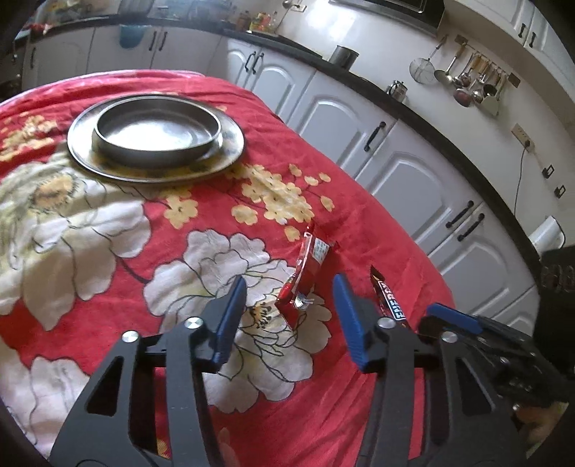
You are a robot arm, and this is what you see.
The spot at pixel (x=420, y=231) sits 26.6 inches from the camera.
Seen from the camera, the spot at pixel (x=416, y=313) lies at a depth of 7.5 inches.
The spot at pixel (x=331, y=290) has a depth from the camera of 6.3 inches.
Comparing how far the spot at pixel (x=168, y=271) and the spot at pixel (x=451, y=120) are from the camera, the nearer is the spot at pixel (x=168, y=271).
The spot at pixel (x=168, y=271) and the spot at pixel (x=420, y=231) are 30.5 inches apart.
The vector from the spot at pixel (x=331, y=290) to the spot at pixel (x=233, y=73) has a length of 52.3 inches.
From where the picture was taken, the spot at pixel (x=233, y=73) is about 40.4 inches away.
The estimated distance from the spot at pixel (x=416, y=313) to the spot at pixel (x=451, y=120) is 47.6 inches.
